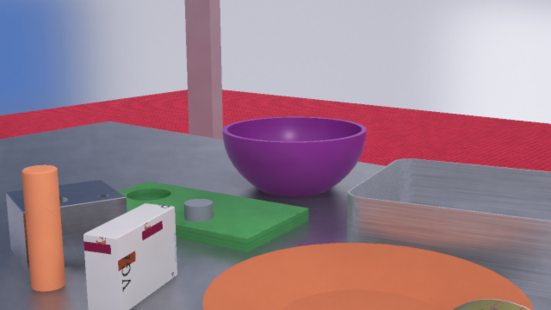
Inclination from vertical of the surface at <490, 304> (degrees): 80
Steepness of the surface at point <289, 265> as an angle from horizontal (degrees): 28
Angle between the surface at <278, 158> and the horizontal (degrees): 78
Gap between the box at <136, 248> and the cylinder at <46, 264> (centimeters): 4
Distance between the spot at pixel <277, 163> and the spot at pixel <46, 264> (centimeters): 26
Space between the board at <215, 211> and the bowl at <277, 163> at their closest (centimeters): 3
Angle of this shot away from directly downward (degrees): 78
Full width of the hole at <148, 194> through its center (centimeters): 4
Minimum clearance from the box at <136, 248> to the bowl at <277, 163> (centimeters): 19
